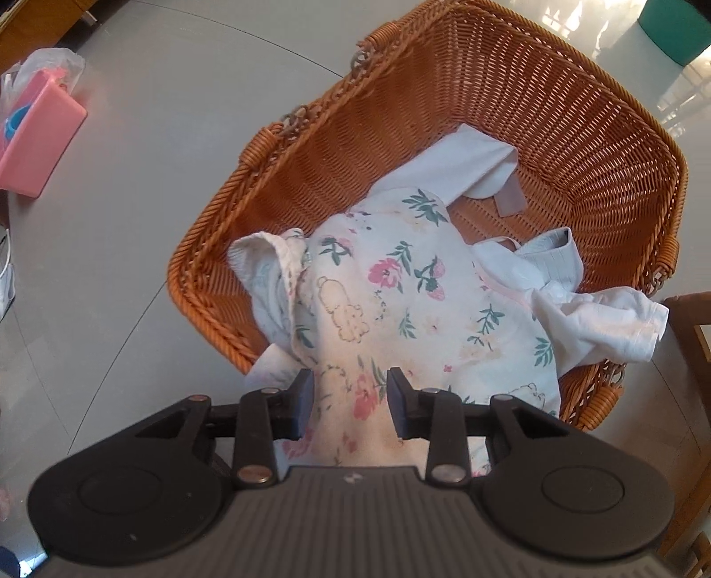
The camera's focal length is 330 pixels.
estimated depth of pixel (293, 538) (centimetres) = 4
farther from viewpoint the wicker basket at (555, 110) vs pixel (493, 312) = wicker basket at (555, 110)
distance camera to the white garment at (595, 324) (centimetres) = 17
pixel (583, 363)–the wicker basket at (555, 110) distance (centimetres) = 27
